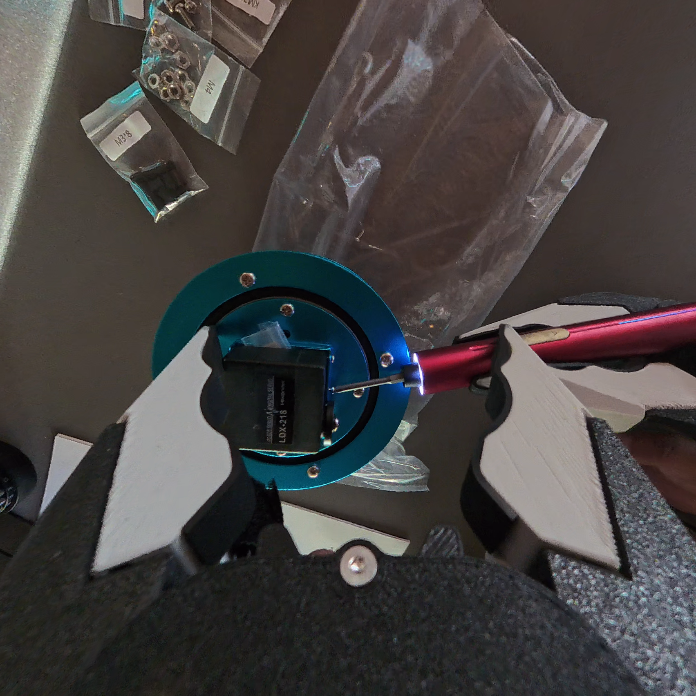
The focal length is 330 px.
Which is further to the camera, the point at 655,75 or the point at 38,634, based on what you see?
the point at 655,75

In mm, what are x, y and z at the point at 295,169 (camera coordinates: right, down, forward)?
(-30, -105, 197)

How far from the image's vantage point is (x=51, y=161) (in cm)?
19.8

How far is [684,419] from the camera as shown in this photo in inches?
4.77

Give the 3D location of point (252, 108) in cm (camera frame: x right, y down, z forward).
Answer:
(-5.3, -13.4, 18.8)

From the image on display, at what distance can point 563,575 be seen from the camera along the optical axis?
0.171ft

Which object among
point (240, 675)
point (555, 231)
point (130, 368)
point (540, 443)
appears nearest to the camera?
point (240, 675)

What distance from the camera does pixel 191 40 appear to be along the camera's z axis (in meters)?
0.18

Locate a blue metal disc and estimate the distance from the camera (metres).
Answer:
[209,300], 0.147 metres

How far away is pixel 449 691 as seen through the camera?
3.9 cm

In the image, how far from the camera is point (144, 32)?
0.591ft

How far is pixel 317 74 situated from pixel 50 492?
34.3 centimetres

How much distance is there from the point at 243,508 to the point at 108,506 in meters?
0.03

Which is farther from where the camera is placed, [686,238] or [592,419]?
[686,238]

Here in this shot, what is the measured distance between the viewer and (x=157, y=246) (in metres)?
0.21

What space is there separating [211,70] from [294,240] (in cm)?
9.2

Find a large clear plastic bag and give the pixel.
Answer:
(429,164)

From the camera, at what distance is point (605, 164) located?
0.20 m

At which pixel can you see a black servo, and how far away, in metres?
(274, 397), 0.135 metres

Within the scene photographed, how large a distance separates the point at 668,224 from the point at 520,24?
152 millimetres
